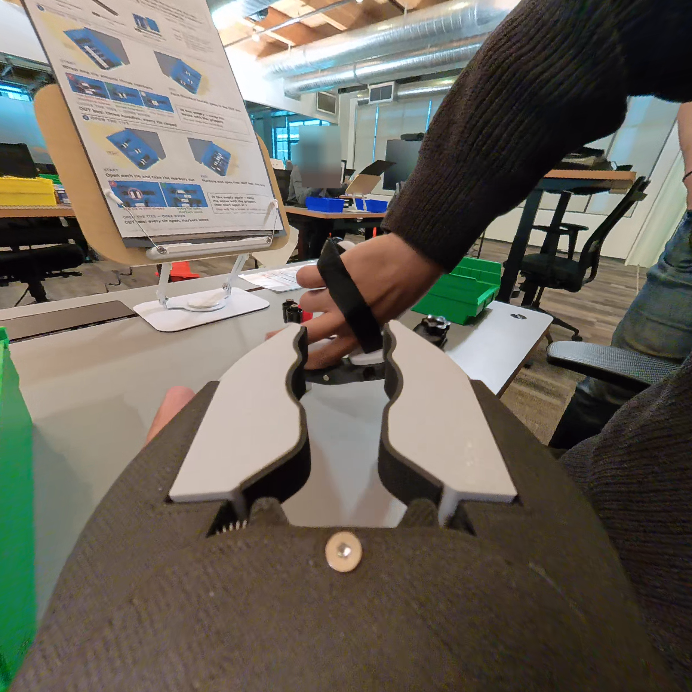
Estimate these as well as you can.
Which is at a greater distance from the camera, the spot at (545, 293) or the spot at (535, 577)? Reply in plain English. Answer: It would be the spot at (545, 293).
Which is at a greater distance from the camera, the spot at (132, 450) or the spot at (634, 141)? Reply in plain English. Answer: It would be the spot at (634, 141).
Which is at a greater distance from the camera, the spot at (596, 166) or the spot at (171, 188)? Reply in plain English. Answer: It would be the spot at (596, 166).
Report the depth value at the spot at (105, 245). Reply in plain English. Answer: Around 41.8 cm.
What distance separates the spot at (634, 141) from the spot at (545, 293)? Reply in plain English. Answer: They're about 399.5 cm apart.
